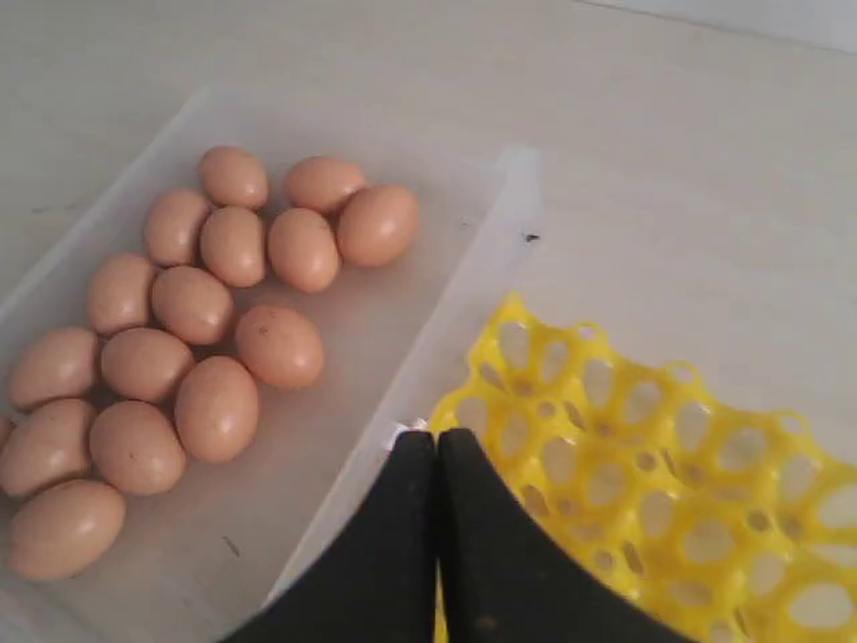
Query: Is the gripper currently to the right of the brown oval egg @ [218, 395], so that it must move left? Format: JSON
Result: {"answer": true}
